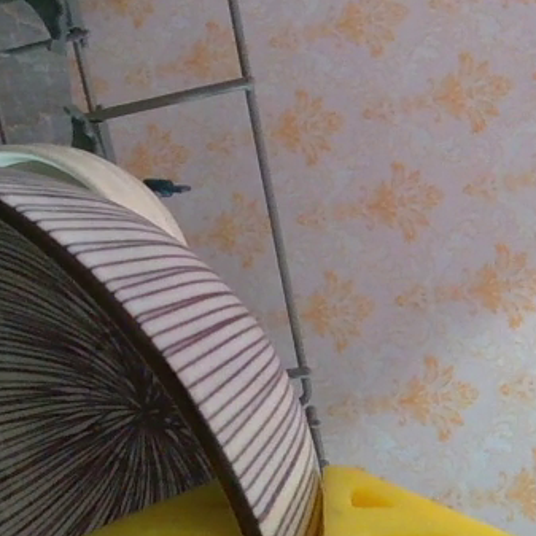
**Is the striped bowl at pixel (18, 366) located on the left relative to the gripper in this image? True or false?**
True.

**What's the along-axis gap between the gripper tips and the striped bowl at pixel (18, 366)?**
The gripper's remaining advance to be level with the striped bowl at pixel (18, 366) is 0.040 m.

